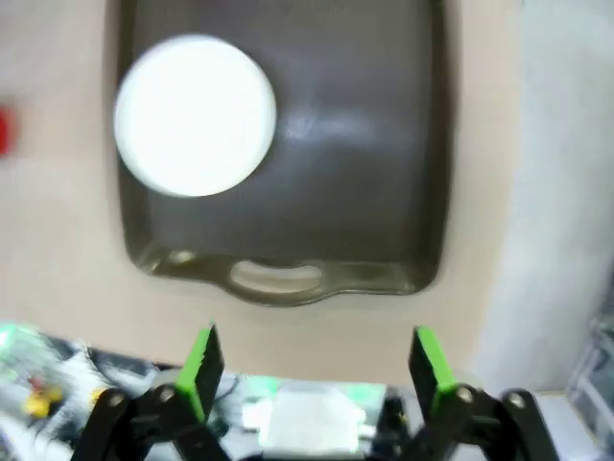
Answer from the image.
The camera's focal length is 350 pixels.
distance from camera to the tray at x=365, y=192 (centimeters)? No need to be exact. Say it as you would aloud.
Twenty-nine centimetres

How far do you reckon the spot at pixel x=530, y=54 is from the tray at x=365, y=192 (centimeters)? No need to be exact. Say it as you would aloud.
One hundred ten centimetres

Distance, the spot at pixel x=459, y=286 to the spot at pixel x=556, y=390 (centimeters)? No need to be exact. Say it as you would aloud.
One hundred seventy-four centimetres

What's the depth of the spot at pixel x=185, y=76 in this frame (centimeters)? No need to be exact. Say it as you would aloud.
Twenty-two centimetres

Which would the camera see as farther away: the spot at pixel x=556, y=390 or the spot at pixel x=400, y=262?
The spot at pixel x=556, y=390

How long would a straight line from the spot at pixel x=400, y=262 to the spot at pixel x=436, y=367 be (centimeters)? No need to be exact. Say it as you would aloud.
Twenty-one centimetres

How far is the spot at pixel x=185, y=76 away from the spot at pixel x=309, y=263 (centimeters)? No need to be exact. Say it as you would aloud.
Nineteen centimetres

